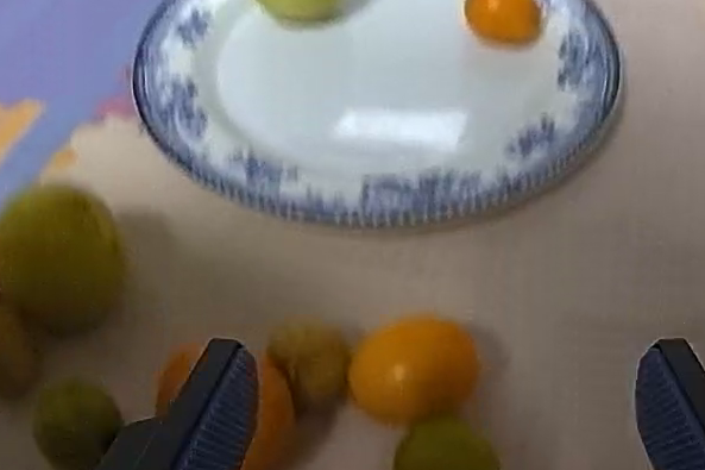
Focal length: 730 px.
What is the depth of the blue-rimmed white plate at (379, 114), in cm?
32.3
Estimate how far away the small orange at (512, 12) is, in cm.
33.6
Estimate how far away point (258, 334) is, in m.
0.230
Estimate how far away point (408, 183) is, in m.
0.269
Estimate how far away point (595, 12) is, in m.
0.348
